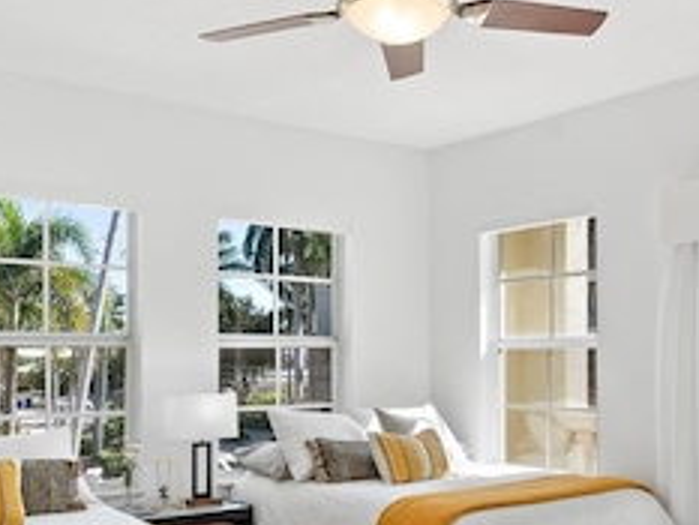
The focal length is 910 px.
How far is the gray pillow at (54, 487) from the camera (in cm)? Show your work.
Edge pixels: (21, 496), (88, 497)
Physical size ~ 26.7 cm
Apparent size = sqrt((88 - 21)**2 + (497 - 496)**2) = 67 px
Distance = focal length * physical size / apparent size = 910 * 26.7 / 67 = 362.6 cm
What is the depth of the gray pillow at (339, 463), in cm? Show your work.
Edge pixels: (312, 461), (376, 461)
Physical size ~ 32.4 cm
Apparent size = 376 - 312 = 64 px
Distance = focal length * physical size / apparent size = 910 * 32.4 / 64 = 460.7 cm
